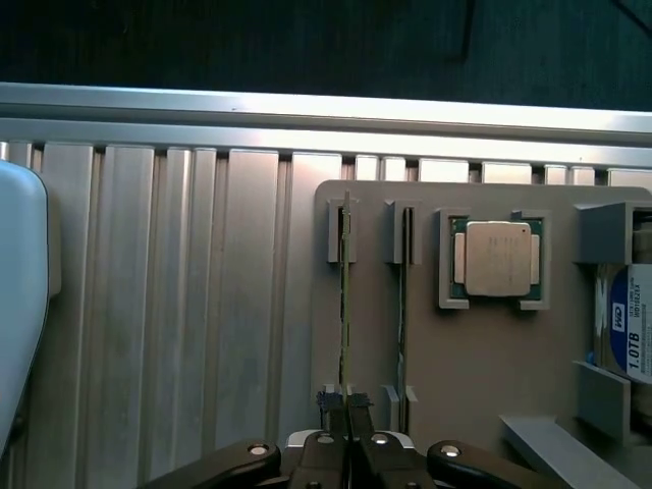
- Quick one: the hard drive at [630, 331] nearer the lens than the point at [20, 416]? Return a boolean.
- True
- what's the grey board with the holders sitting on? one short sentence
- It's sitting on a silver, ribbed metal surface.
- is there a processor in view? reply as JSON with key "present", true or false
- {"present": true}
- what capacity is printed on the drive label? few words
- 1.0TB
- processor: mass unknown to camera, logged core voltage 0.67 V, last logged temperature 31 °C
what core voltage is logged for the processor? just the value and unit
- 0.67 V
